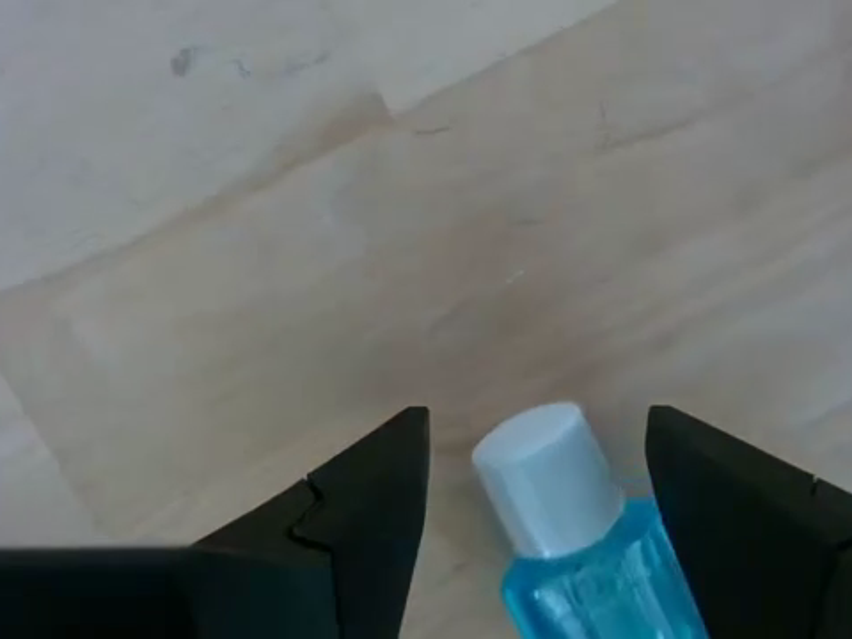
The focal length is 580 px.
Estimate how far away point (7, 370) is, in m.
0.110
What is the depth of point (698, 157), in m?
0.108
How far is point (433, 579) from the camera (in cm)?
11.8
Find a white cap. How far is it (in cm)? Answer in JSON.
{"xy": [554, 494], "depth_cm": 10.6}
